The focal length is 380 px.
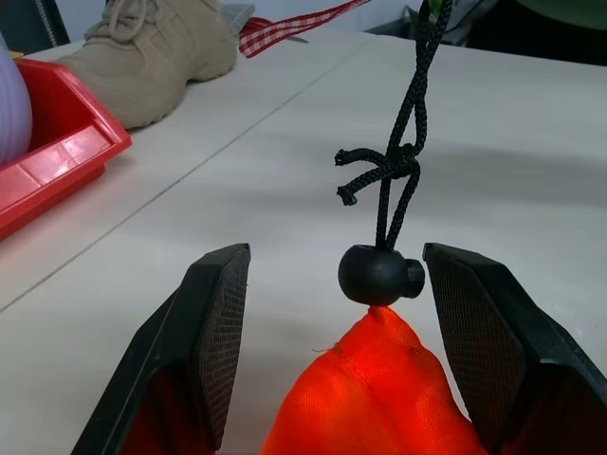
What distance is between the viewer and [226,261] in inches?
3.35

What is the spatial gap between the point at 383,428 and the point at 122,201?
24.5 cm

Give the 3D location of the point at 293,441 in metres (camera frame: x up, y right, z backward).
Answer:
(-0.050, -0.002, -0.088)

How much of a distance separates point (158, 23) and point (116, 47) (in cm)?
5.0

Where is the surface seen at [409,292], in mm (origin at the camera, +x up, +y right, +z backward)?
(-16, 26, -93)

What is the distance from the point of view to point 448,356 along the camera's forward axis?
99mm

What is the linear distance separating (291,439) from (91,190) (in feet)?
0.84

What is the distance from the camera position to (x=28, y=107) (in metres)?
0.25

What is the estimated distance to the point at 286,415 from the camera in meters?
0.09

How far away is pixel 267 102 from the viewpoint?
0.41 m

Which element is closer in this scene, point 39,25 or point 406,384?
point 406,384

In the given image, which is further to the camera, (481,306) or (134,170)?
(134,170)

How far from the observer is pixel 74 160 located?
0.25 m

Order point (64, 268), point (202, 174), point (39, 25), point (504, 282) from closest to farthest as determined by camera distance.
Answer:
point (504, 282) → point (64, 268) → point (202, 174) → point (39, 25)

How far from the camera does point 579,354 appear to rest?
0.199ft

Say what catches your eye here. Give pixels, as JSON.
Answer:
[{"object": "round black cord lock", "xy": [380, 276]}, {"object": "dark cord", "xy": [403, 161]}]

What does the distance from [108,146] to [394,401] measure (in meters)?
0.26

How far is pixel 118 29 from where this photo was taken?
13.24 inches
